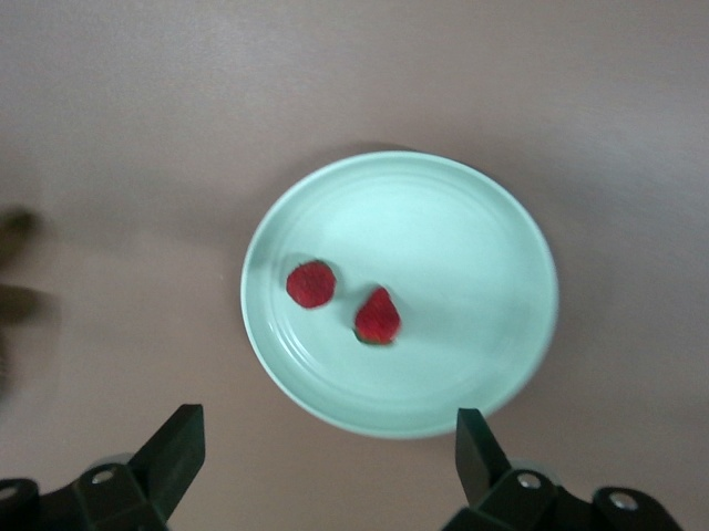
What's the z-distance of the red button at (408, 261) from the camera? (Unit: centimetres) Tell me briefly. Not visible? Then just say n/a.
n/a

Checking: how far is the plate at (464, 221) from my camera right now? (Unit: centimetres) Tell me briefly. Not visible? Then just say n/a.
The camera is 27.0 centimeters from the plate at (464, 221).

